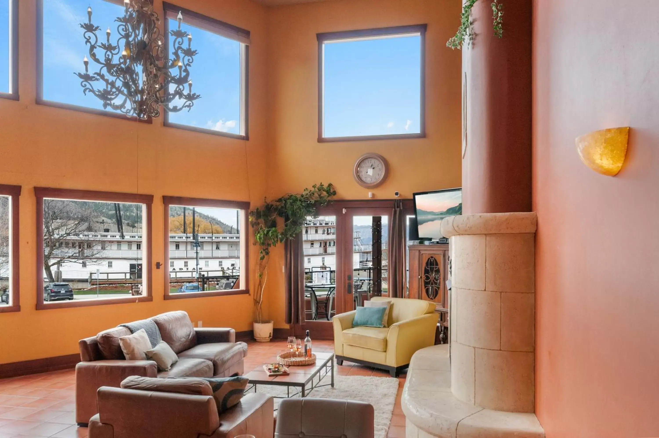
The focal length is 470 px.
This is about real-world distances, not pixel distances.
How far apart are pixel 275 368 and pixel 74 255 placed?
3625 mm

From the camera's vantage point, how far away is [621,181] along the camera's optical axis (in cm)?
154

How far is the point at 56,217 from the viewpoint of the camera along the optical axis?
20.5ft

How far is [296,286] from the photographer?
26.3ft

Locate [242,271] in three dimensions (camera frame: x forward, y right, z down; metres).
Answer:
(8.06, -1.49, 0.91)

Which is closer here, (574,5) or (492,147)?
(574,5)

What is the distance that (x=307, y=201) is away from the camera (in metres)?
8.00

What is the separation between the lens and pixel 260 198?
8297mm

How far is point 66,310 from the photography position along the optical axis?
6.17 metres

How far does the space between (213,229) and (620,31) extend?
697 centimetres

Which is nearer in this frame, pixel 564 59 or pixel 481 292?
pixel 564 59

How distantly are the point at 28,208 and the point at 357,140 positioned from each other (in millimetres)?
4910

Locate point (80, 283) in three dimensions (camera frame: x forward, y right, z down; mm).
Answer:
(6453, -3429, 888)

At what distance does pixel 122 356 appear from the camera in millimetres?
4352

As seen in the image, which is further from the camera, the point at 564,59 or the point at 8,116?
the point at 8,116

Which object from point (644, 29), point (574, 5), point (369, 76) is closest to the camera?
point (644, 29)

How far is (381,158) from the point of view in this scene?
7.85 m

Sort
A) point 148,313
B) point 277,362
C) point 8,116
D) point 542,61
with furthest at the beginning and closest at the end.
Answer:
1. point 148,313
2. point 8,116
3. point 277,362
4. point 542,61

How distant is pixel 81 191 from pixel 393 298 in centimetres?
449

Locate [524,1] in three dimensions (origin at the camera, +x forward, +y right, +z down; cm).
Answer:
(302, 126, -140)

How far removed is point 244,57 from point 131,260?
155 inches

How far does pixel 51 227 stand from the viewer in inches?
245

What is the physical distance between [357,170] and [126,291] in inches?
160
